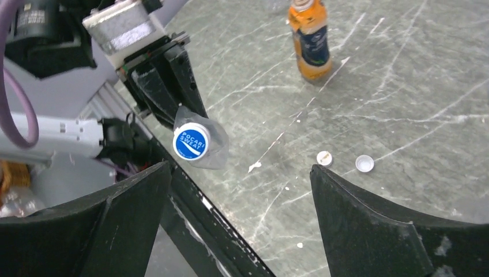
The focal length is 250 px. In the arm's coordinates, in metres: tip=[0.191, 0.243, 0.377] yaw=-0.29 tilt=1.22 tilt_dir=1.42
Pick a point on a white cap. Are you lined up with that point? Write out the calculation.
White cap: at (191, 138)
Going straight down, the gripper lands at: (313, 204)
Gap right in the picture ≈ -0.056 m
Gap up in the picture ≈ 0.033 m
Picture right, in the arm's axes = (cos(yaw), sin(yaw)) = (cos(-0.29), sin(-0.29)) = (0.958, -0.286)
Picture up, in the arm's axes = (-sin(yaw), cos(yaw)) = (0.286, 0.958)
Move = gap right × picture right + gap up × picture up = -0.056 × (0.958, -0.286) + 0.033 × (0.286, 0.958) = (-0.044, 0.048) m
Goal = tip + move = (0.191, 0.243) + (-0.044, 0.048) = (0.147, 0.291) m
Distance to move = √((-0.044)² + 0.048²) = 0.065 m
Lined up (within 0.02 m)? 0.065 ≥ 0.02, so no
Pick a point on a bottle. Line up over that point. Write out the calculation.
Bottle: at (308, 14)
Going straight down, the gripper lands at: (313, 204)
Gap right in the picture ≈ 0.036 m
Gap up in the picture ≈ 0.261 m
Picture right, in the arm's axes = (cos(yaw), sin(yaw)) = (cos(-0.29), sin(-0.29)) = (0.958, -0.286)
Picture up, in the arm's axes = (-sin(yaw), cos(yaw)) = (0.286, 0.958)
Move = gap right × picture right + gap up × picture up = 0.036 × (0.958, -0.286) + 0.261 × (0.286, 0.958) = (0.109, 0.240) m
Goal = tip + move = (0.191, 0.243) + (0.109, 0.240) = (0.300, 0.483) m
Distance to move = √(0.109² + 0.240²) = 0.264 m
Lined up before moving (within 0.02 m)? 0.264 ≥ 0.02, so no
